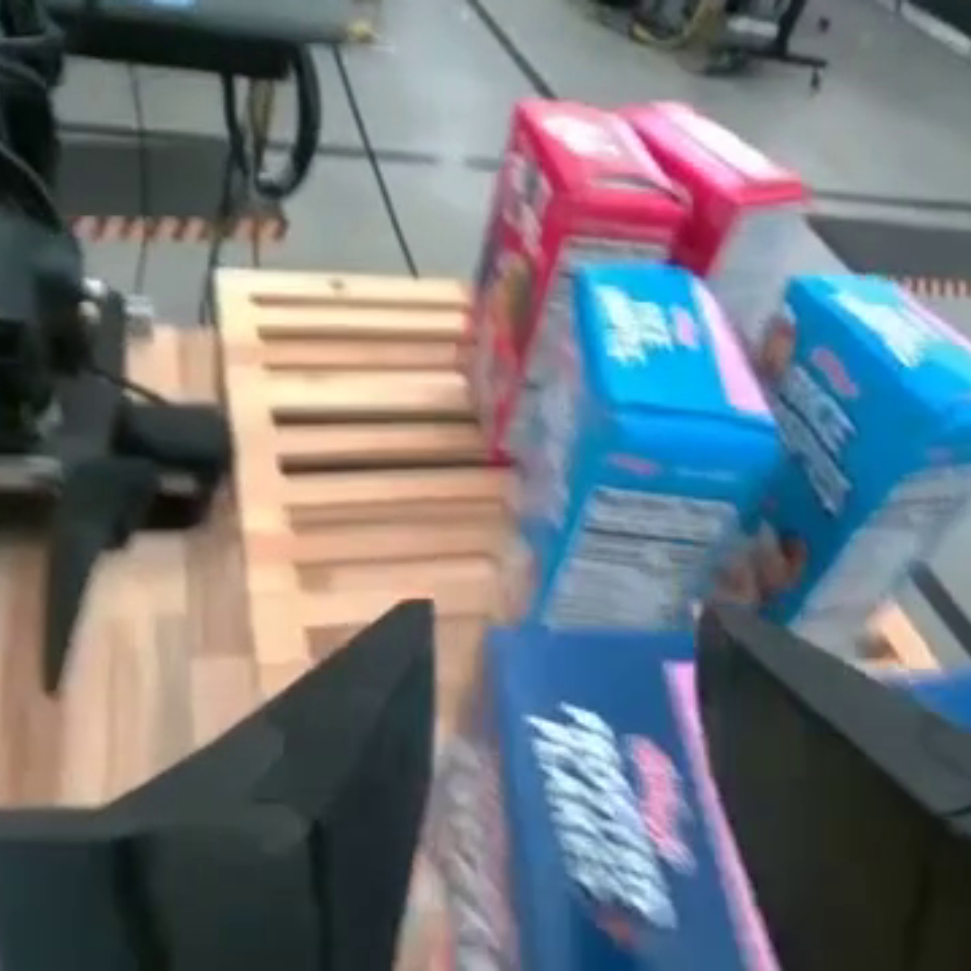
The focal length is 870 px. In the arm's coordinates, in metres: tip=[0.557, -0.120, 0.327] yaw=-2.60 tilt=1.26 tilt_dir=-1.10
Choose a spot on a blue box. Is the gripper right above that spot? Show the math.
Blue box: pixel (589, 807)
Going straight down, the gripper lands at: (510, 776)
Offset right in the picture ≈ 0.012 m
Offset up in the picture ≈ -0.004 m
Picture right, in the arm's axes = (cos(yaw), sin(yaw)) = (cos(-2.60), sin(-2.60)) = (-0.857, -0.516)
Picture up, in the arm's axes = (-sin(yaw), cos(yaw)) = (0.516, -0.857)
Move = offset right · picture right + offset up · picture up = 0.012 · (-0.857, -0.516) + (-0.004) · (0.516, -0.857) = (-0.012, -0.003) m
New position = tip + move = (0.557, -0.120) + (-0.012, -0.003) = (0.545, -0.123) m
Distance to move = √((-0.012)² + (-0.003)²) = 0.012 m
Lined up (within 0.02 m)? 0.012 < 0.02, so yes
